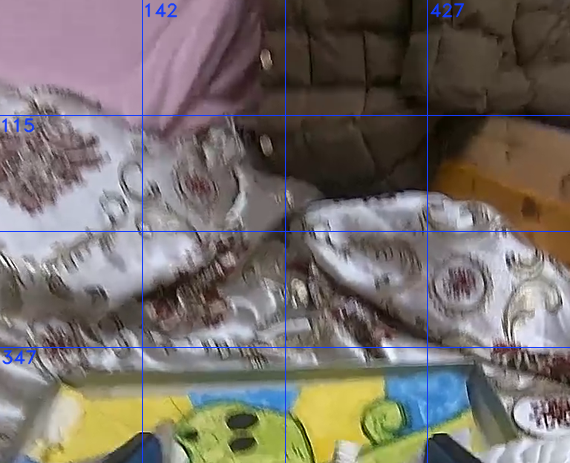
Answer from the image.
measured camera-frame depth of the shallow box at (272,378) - 459 mm
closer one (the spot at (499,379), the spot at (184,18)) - the spot at (499,379)
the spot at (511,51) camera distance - 729 mm
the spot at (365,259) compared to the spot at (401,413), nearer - the spot at (401,413)
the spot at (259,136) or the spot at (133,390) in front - the spot at (133,390)
